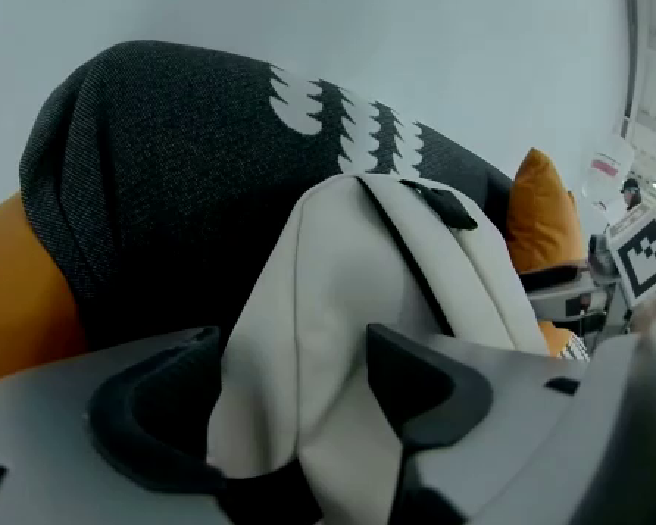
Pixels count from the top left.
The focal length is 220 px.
Q: Work out how far the surface at column 115, row 178 is from the camera's viewpoint. Reply in plain English.
A: It's 4in away.
Q: What's the distance from my viewpoint to the surface at column 153, row 116? Reply in plain English.
A: Estimated at 4in.
Q: The surface at column 153, row 116 to the surface at column 115, row 178, how far? Reply in plain English.
A: The distance is about 2in.
Q: Depth to the surface at column 118, row 161, please. Reply in plain English.
A: I'd estimate 4in.
Q: What depth would a depth sensor at the camera report for the dark seat @ column 150, row 169? Reply in plain English.
A: I'd say 4in.
Q: How far does the surface at column 261, row 155 lie from the point of view of this shot? Reply in plain English.
A: I'd say 6in.
